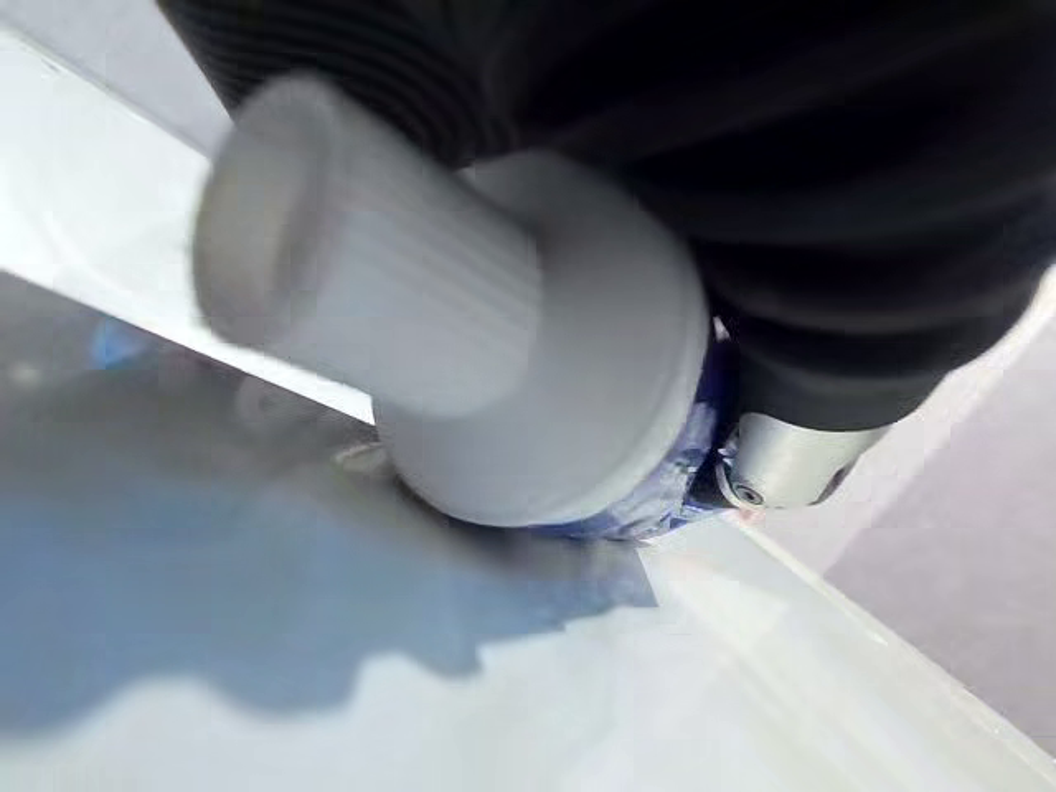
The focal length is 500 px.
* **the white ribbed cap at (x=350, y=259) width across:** 27 mm
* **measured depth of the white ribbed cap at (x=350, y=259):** 49 mm
